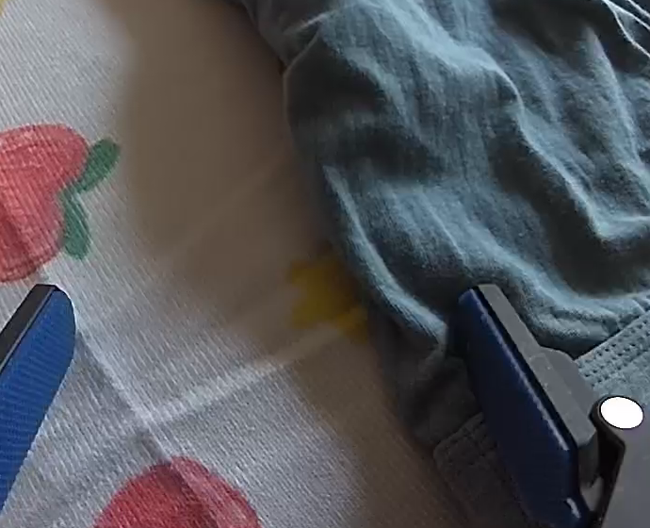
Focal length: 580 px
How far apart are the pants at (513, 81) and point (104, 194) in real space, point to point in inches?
4
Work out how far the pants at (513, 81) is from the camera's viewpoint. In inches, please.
6
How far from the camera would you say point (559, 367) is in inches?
3
